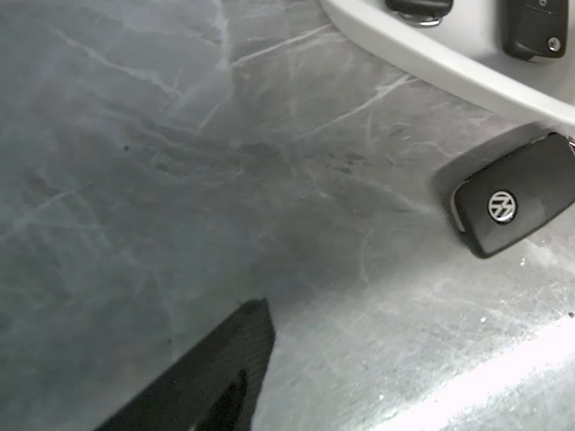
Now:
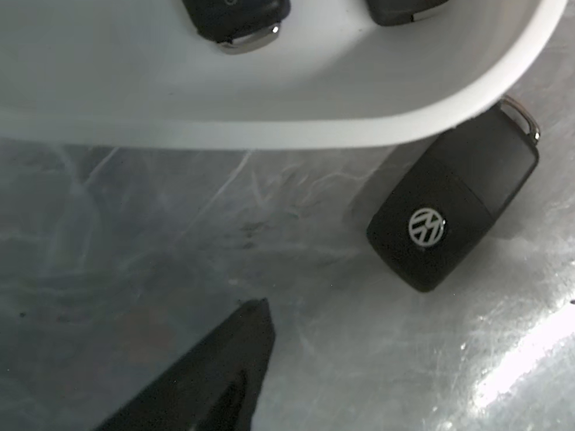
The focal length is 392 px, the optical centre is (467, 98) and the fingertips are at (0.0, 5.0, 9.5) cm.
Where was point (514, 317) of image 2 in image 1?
[526, 310]
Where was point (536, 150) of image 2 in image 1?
out of view
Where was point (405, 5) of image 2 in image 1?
[533, 47]
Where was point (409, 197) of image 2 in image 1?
[494, 180]
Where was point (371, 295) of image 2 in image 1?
[427, 249]
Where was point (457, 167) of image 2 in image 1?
[531, 173]
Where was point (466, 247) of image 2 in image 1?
[521, 235]
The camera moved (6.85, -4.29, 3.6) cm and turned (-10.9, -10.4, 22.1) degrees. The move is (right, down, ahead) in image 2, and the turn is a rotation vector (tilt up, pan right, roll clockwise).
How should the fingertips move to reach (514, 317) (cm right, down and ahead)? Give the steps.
In image 1: (526, 310)
Lens distortion: small
Corrected for the turn = (526, 310) rotated by (10.9, 10.4, -22.1) degrees = (655, 183)
Shift in x = 655 - 514 = 141 px
Pixels from centre = 655 - 467 = 188 px
Depth = (focal length × move right - pixels from centre × move ahead) / shift = (392 × 6.85 - 188 × 3.6) / 141 = (2685.2 - 676.8) / 141 = 2008.4 / 141 = 14.2 cm
Right of the camera ≈ 1.7 cm
Down from the camera ≈ 7.4 cm
From the fingertips = (right, down, depth) - fingertips = (1.7, 7.4, 14.2) - (0.0, 5.0, 9.5) = (1.7, 2.4, 4.7) cm
Between the fingers? no
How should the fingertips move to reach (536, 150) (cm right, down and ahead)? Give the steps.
In image 1: out of view, so can't triangulate
Depth ≈ 14.0 cm
Right of the camera ≈ 2.5 cm
Down from the camera ≈ 1.7 cm
From the fingertips = (right, down, depth) - fingertips = (2.5, 1.7, 14.0) - (0.0, 5.0, 9.5) = (2.5, -3.3, 4.5) cm
Between the fingers? no
